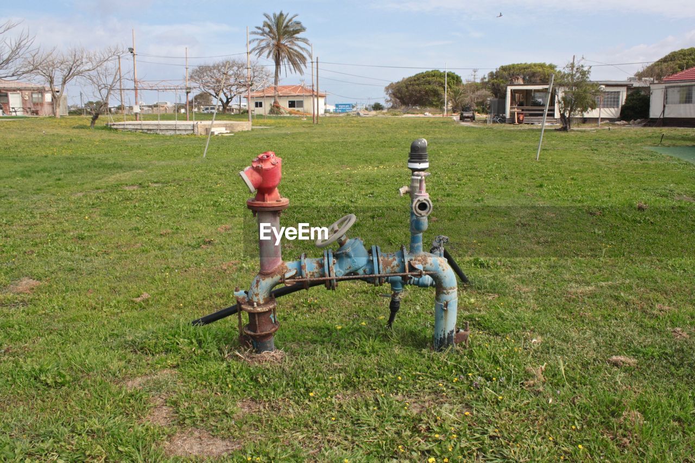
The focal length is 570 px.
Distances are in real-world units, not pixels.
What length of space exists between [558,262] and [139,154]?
1516cm

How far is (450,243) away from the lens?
6.61 meters

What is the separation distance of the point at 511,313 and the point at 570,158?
11.8m

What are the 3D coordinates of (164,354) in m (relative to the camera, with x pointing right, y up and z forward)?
(-1.13, -0.76, 3.54)

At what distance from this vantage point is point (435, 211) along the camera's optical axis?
26.8 ft

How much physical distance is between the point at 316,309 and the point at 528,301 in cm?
170

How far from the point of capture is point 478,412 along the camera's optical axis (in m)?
2.87

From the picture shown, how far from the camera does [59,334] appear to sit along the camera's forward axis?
158 inches

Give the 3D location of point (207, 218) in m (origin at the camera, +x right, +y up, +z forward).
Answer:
(-1.99, 0.19, 8.13)

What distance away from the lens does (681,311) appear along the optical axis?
13.9 ft

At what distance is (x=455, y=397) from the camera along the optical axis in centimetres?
302

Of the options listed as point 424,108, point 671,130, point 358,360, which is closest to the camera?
point 358,360

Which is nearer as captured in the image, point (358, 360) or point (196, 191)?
point (358, 360)

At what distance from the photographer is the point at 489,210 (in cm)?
818

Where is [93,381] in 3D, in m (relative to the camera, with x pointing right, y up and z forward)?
(-1.41, -0.83, 3.16)

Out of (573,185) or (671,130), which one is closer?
(573,185)

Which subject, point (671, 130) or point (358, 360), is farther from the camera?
point (671, 130)

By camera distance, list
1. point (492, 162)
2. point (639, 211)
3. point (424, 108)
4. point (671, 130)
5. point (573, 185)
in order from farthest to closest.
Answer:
1. point (424, 108)
2. point (671, 130)
3. point (492, 162)
4. point (573, 185)
5. point (639, 211)

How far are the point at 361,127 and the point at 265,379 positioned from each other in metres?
32.7

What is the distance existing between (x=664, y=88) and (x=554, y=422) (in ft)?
113

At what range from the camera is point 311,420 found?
9.33 feet

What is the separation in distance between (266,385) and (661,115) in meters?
35.0

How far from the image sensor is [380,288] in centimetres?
500
